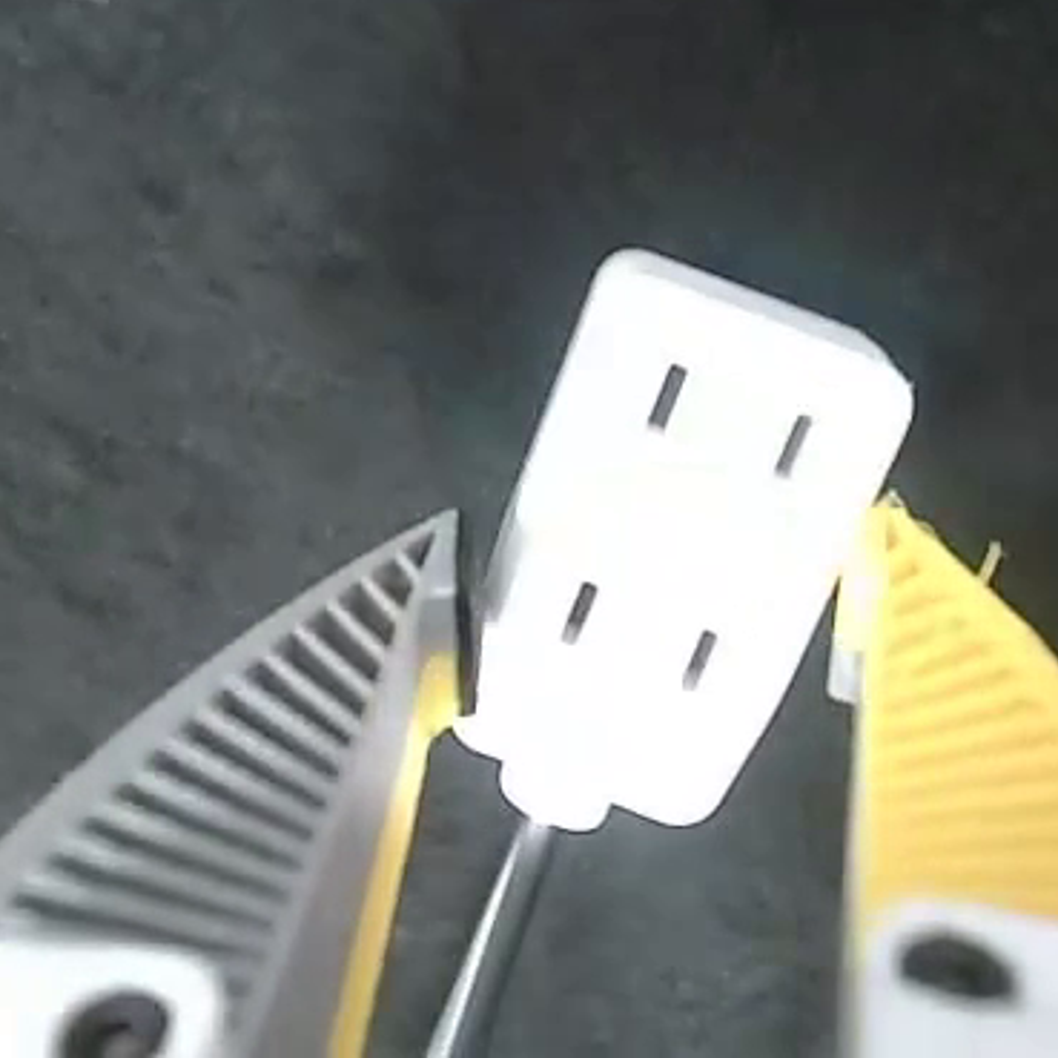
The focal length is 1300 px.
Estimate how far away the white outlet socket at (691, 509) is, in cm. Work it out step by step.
Physical size ≈ 5.7 cm
Edges: (571, 830), (770, 298)
Size in the image = √((770 - 571)² + (830 - 298)²) = 568 px
Distance = focal length · physical size / size in the image = 1300 · 5.7 / 568 = 13.0 cm
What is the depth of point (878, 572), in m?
0.116
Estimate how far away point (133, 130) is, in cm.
13.5
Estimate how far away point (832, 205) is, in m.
0.134
